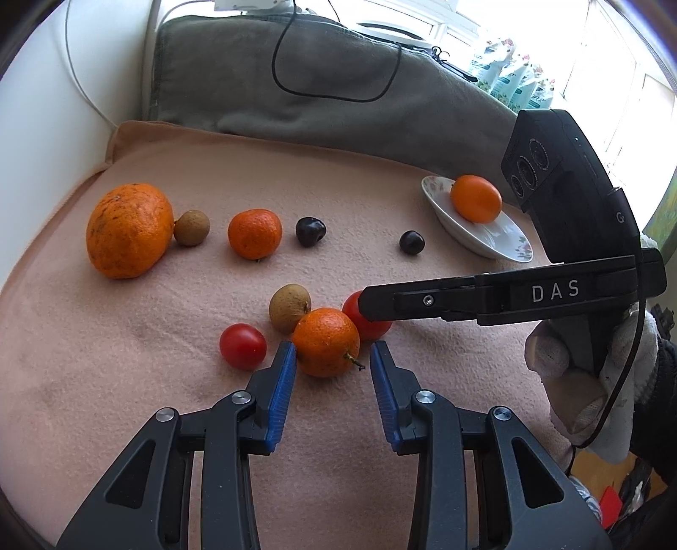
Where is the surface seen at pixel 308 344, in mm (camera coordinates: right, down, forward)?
(-12, 30, 122)

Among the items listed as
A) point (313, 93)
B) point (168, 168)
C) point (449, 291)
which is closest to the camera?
point (449, 291)

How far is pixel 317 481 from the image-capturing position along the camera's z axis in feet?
0.32

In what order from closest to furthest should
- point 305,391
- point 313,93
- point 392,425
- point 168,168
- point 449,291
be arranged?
point 392,425 → point 449,291 → point 305,391 → point 168,168 → point 313,93

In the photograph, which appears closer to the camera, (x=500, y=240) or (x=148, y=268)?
(x=148, y=268)

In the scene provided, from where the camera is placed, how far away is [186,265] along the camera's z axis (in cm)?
16.5

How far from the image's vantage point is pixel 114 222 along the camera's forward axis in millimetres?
114

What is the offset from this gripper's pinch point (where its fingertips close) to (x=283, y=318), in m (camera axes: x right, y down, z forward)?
(-0.028, -0.014, 0.012)

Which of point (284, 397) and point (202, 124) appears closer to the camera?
point (284, 397)

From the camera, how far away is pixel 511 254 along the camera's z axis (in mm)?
274

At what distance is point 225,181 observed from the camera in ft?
0.80

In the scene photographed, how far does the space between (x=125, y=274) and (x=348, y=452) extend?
17.2cm

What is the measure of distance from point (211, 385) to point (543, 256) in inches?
20.49

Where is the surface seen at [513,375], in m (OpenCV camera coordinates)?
(0.148, 0.078, 0.167)

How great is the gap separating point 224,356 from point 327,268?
0.347ft

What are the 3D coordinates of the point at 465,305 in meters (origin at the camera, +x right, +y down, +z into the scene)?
(0.054, 0.010, 0.097)

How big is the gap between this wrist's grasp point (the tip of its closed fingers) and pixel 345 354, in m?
0.009

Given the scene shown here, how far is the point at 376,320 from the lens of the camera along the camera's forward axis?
138 millimetres

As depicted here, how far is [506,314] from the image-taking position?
80 millimetres

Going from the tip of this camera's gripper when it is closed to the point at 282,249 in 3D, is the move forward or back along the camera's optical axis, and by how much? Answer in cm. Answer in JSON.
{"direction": "forward", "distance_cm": 7.2}

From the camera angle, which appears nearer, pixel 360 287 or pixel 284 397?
pixel 284 397

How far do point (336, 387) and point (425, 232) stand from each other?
206 mm

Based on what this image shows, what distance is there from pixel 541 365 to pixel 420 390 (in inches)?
3.55

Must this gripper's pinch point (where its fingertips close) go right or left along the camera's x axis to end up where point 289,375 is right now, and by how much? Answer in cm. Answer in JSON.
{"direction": "left", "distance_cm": 1.8}

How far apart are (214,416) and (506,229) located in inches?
16.04

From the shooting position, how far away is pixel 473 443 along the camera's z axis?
0.06 m

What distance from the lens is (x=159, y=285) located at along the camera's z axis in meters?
0.15
